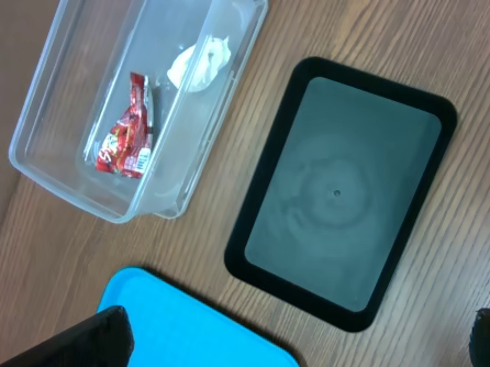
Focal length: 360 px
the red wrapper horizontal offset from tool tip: 227 millimeters to the left
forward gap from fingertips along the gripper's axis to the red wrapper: 365 millimeters
